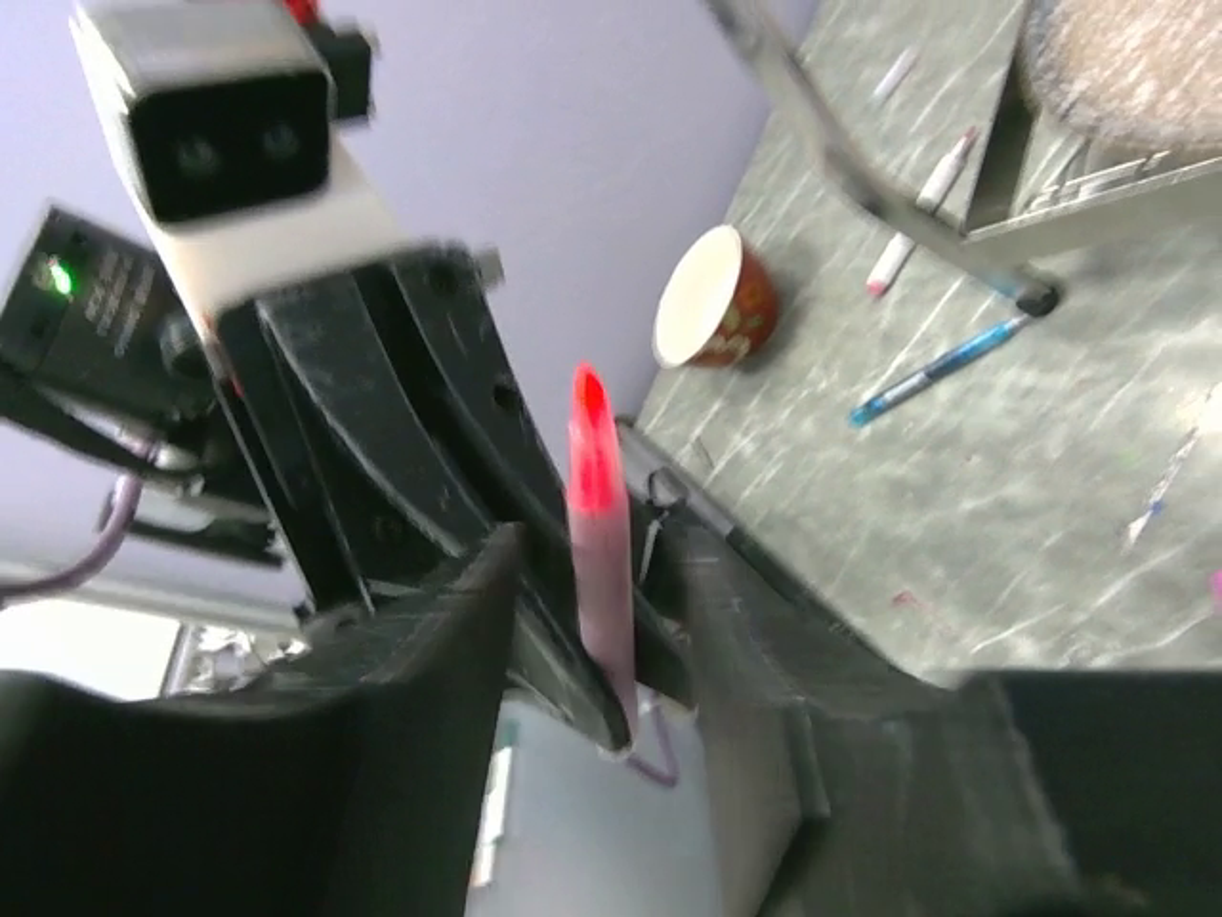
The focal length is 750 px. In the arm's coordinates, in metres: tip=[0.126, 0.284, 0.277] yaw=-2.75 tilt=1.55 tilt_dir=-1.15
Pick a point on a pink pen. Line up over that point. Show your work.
Pink pen: at (600, 535)
Going straight down, the gripper lands at: (598, 547)
Gap right in the picture ≈ 0.012 m
Gap up in the picture ≈ -0.006 m
Picture right, in the arm's axes = (cos(yaw), sin(yaw)) = (cos(-2.75), sin(-2.75)) = (-0.924, -0.382)
Picture up, in the arm's axes = (-sin(yaw), cos(yaw)) = (0.382, -0.924)
Move = gap right × picture right + gap up × picture up = 0.012 × (-0.924, -0.382) + (-0.006) × (0.382, -0.924) = (-0.013, 0.001) m
New position = tip + move = (0.126, 0.284) + (-0.013, 0.001) = (0.113, 0.285) m
Distance to move = √((-0.013)² + 0.001²) = 0.013 m
Lined up before moving (within 0.02 m)? 0.013 < 0.02, so yes
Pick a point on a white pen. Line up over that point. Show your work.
White pen: at (951, 163)
Going straight down, the gripper lands at: (598, 547)
Gap right in the picture ≈ -0.014 m (measured parallel to the ground, though from here the point appears right of the landing spot)
Gap up in the picture ≈ 0.357 m
Picture right, in the arm's axes = (cos(yaw), sin(yaw)) = (cos(-2.75), sin(-2.75)) = (-0.924, -0.382)
Picture up, in the arm's axes = (-sin(yaw), cos(yaw)) = (0.382, -0.924)
Move = gap right × picture right + gap up × picture up = -0.014 × (-0.924, -0.382) + 0.357 × (0.382, -0.924) = (0.149, -0.325) m
New position = tip + move = (0.126, 0.284) + (0.149, -0.325) = (0.275, -0.041) m
Distance to move = √(0.149² + (-0.325)²) = 0.358 m
Lined up before moving (within 0.02 m)? 0.358 ≥ 0.02, so no
